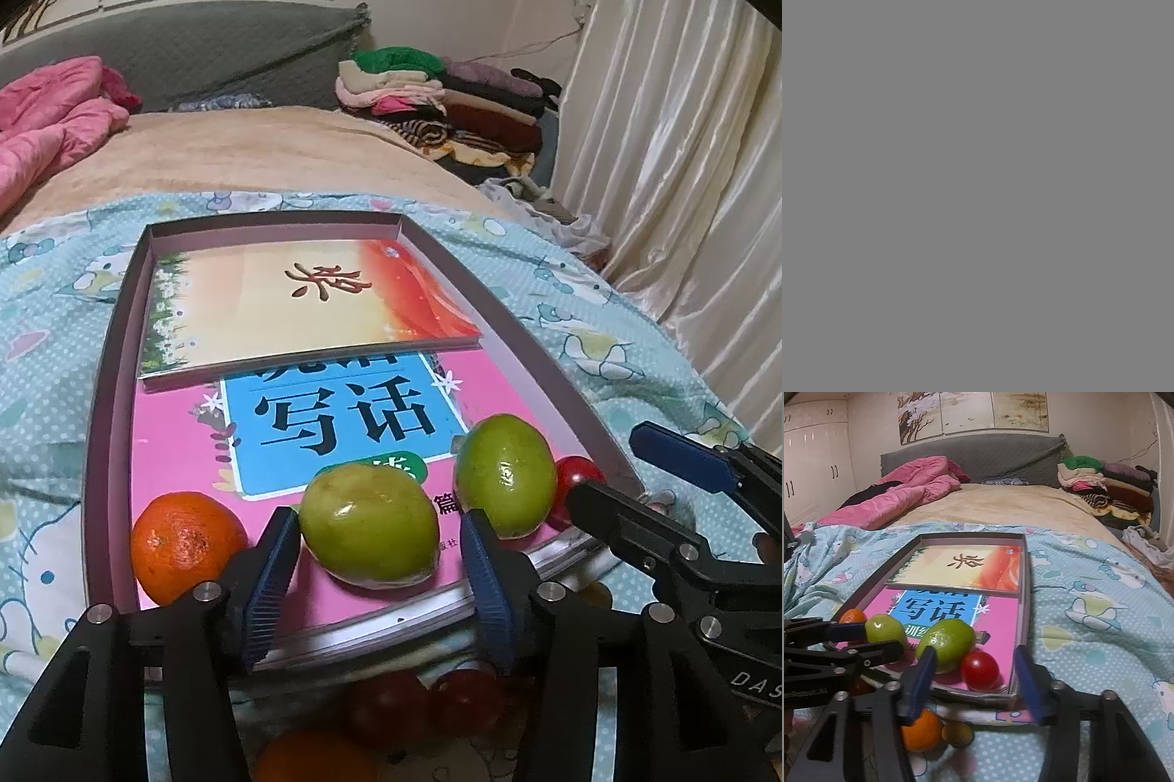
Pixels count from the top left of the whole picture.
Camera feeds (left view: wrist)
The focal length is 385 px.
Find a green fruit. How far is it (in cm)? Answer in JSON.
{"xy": [370, 521], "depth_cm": 10.1}
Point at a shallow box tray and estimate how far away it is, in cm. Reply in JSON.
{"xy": [109, 397], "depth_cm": 13.8}
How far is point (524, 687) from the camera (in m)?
0.12
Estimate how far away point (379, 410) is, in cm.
19.0
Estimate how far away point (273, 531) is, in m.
0.10
